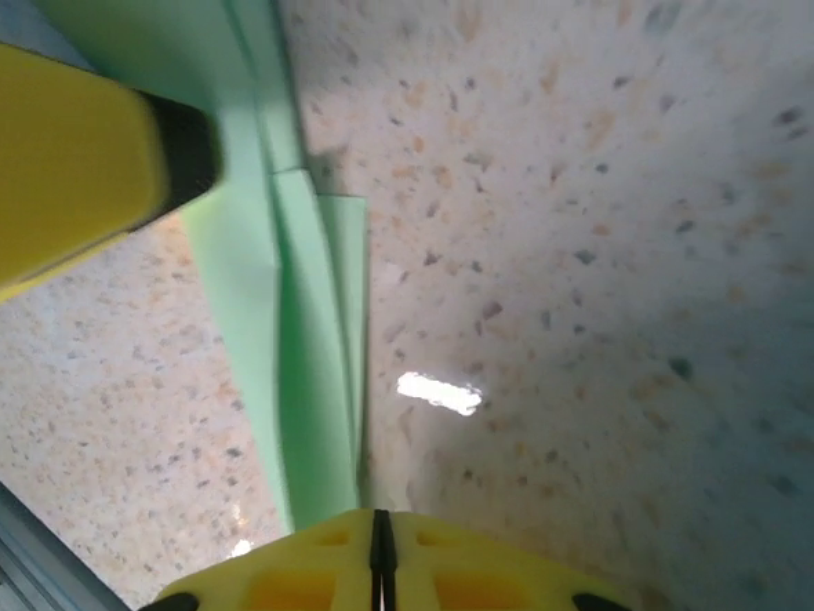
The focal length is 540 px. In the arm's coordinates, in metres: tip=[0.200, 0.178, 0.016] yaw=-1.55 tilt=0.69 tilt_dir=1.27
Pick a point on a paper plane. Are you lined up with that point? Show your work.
Paper plane: at (311, 345)
Going straight down, the gripper lands at: (413, 512)
Offset right in the image: about -0.021 m
Offset up in the image: about 0.029 m
Image right, in the arm's axes = (cos(yaw), sin(yaw)) = (cos(-1.55), sin(-1.55)) = (0.021, -1.000)
Image up, in the arm's axes = (-sin(yaw), cos(yaw)) = (1.000, 0.021)
Move = offset right * image right + offset up * image up = -0.021 * (0.021, -1.000) + 0.029 * (1.000, 0.021) = (0.029, 0.022) m
Target = tip + move = (0.200, 0.178) + (0.029, 0.022) = (0.229, 0.200) m
Distance to move = sqrt(0.029^2 + 0.022^2) = 0.036 m
Lined up (within 0.02 m)? 0.036 >= 0.02, so no
